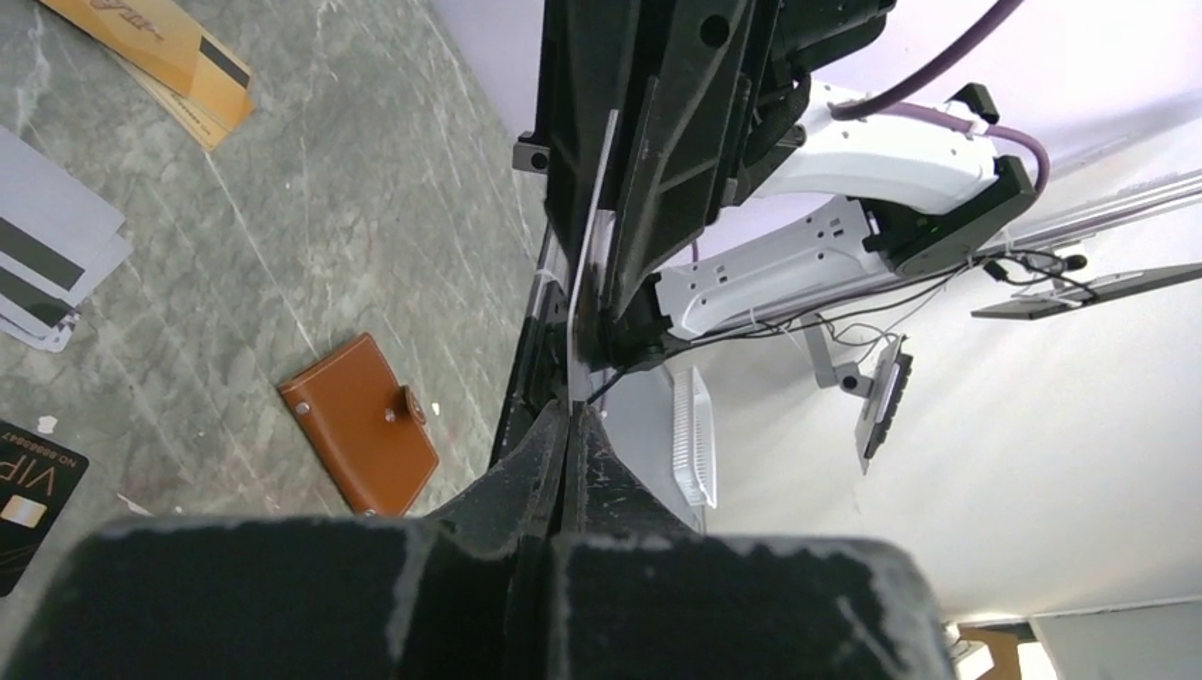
the brown cover near 360,417 size along longest axis - 104 millimeters
estimated depth of the brown cover near 360,417 - 369 millimeters
depth of the black card - 226 millimeters
